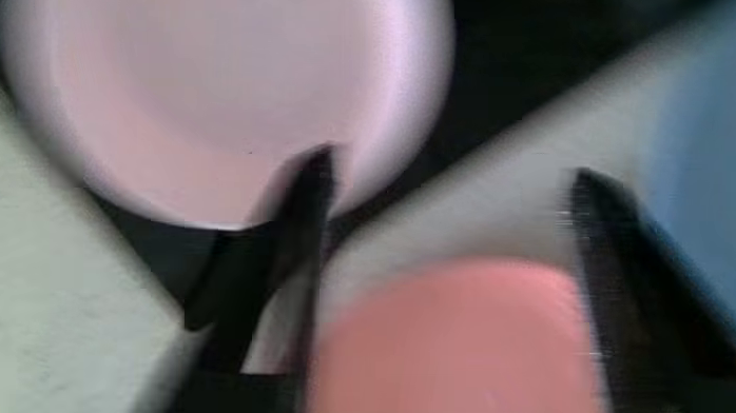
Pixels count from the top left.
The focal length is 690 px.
* **camera proximity pixel x=104, y=287 vs pixel x=206, y=20:** pixel x=206, y=20
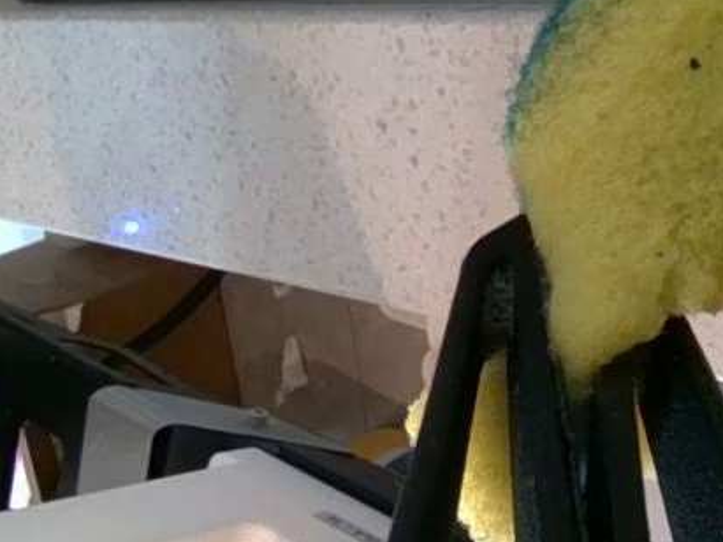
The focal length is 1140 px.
* **camera proximity pixel x=171, y=169 vs pixel x=400, y=250:** pixel x=400, y=250
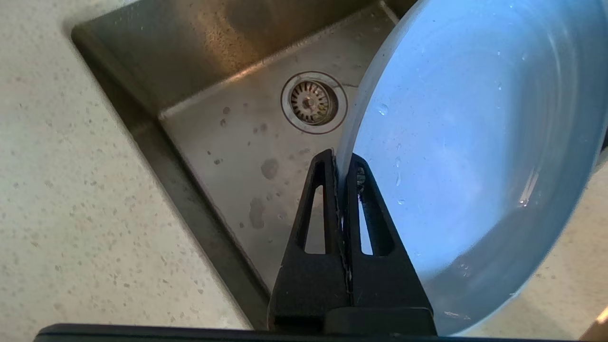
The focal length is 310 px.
* **camera proximity the sink near x=247, y=119 vs pixel x=158, y=41:** pixel x=158, y=41
